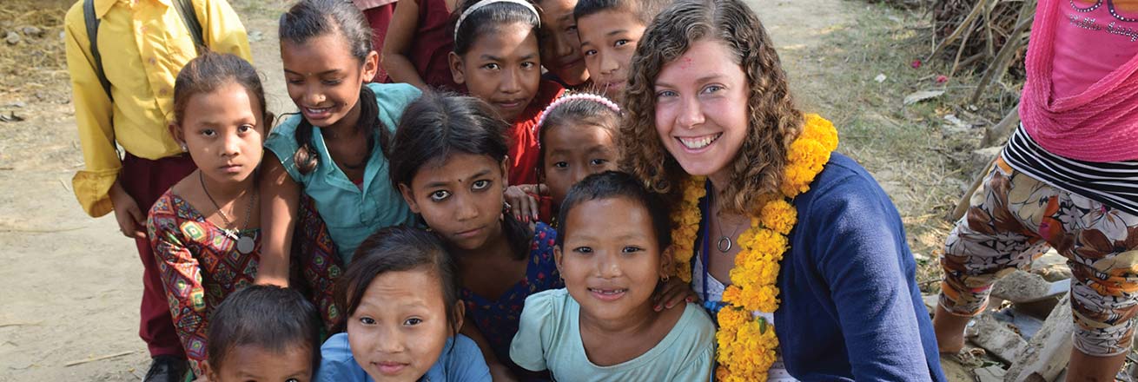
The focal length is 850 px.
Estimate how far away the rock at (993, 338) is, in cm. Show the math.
Edges: (971, 321), (1021, 353)
Physical size ≈ 24.0 cm
Size in pixels = √((1021 - 971)² + (353 - 321)²) = 59 px
Distance = focal length · physical size / size in pixels = 850 · 24.0 / 59 = 345.8 cm
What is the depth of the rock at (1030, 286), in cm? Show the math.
Edges: (998, 279), (1067, 291)
Physical size ≈ 29.9 cm
Size in pixels = √((1067 - 998)² + (291 - 279)²) = 70 px
Distance = focal length · physical size / size in pixels = 850 · 29.9 / 70 = 363.1 cm
